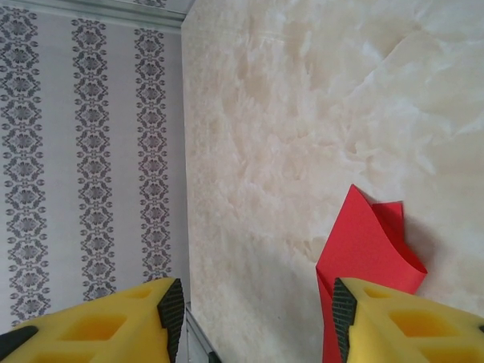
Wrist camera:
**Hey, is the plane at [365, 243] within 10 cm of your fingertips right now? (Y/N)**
N

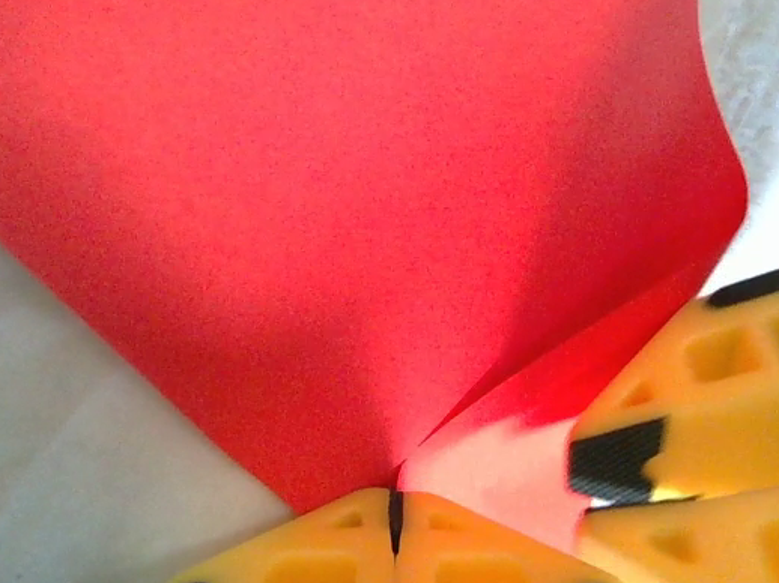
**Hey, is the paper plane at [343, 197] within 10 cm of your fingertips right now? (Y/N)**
Y

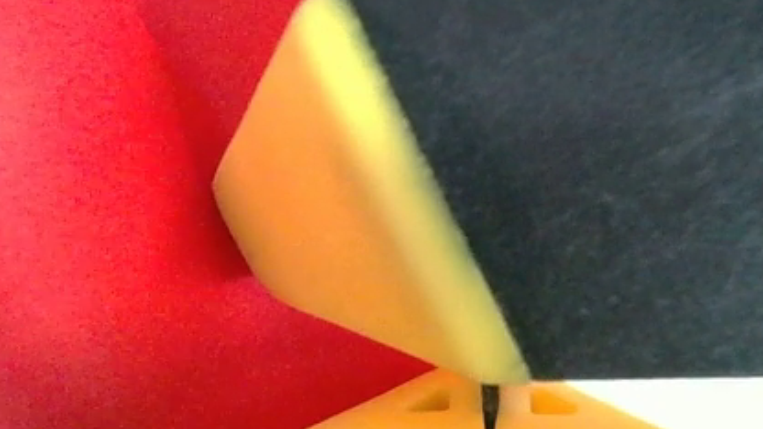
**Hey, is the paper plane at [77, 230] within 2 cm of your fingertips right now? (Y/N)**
N

